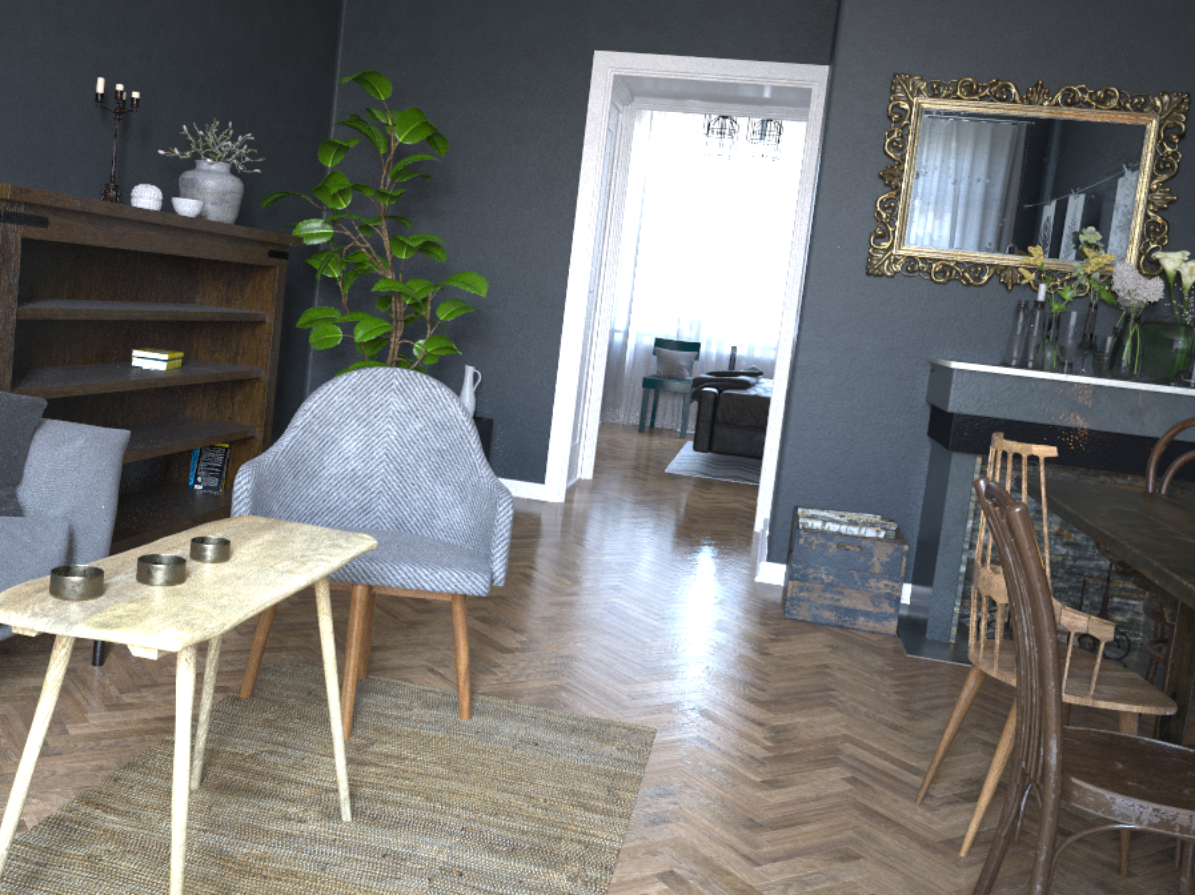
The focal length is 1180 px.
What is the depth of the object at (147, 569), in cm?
178.9
